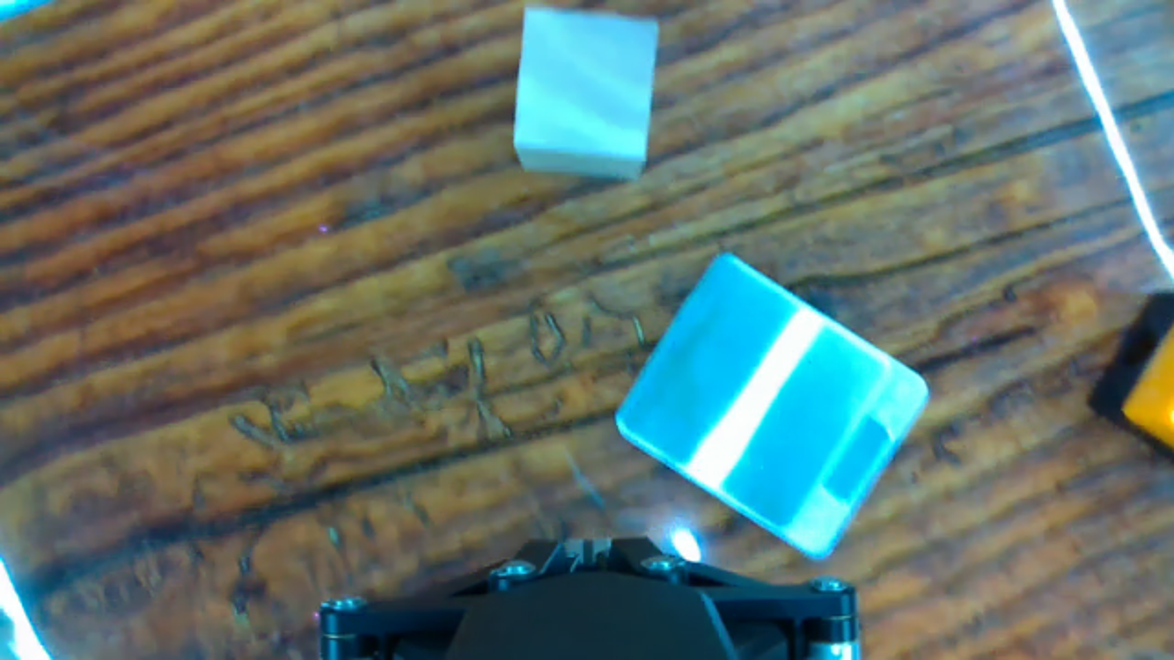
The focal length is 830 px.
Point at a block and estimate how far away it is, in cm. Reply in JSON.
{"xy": [589, 52], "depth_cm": 36.4}
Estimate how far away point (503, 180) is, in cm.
42.2
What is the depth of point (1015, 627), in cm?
43.6
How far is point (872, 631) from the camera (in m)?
0.436
